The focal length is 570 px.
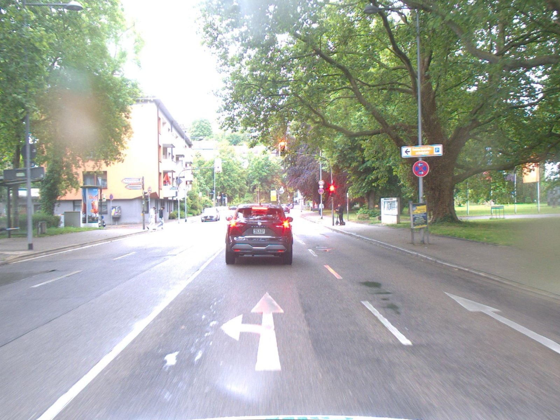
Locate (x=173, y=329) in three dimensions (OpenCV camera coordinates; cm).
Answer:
(-135, 144, 717)

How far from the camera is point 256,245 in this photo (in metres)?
14.5

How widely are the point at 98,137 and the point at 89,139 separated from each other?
8.35 feet

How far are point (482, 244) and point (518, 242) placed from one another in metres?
1.75

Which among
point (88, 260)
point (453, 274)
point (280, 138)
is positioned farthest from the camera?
point (280, 138)

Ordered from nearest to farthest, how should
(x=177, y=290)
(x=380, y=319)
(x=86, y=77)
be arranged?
(x=380, y=319) < (x=177, y=290) < (x=86, y=77)

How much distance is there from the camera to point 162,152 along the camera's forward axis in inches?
2410

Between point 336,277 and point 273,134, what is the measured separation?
26.7m

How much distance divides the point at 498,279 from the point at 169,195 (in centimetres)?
5251

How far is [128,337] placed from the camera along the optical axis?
6.83 m

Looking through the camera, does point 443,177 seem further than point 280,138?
No

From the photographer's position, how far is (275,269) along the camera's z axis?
14.4 m

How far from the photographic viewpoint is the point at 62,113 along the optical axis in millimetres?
28444

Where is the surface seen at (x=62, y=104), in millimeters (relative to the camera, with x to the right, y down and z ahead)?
(-10938, -5028, 28355)

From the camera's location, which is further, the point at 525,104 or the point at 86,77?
the point at 525,104

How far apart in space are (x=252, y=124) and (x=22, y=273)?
70.4 feet

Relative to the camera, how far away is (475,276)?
12.6 metres

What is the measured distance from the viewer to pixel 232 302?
921cm

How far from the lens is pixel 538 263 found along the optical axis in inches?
555

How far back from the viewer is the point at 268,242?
47.7 ft

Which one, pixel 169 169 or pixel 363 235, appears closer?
pixel 363 235

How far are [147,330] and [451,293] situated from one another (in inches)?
224

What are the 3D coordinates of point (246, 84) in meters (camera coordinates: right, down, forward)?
(-1.91, -6.75, 31.89)
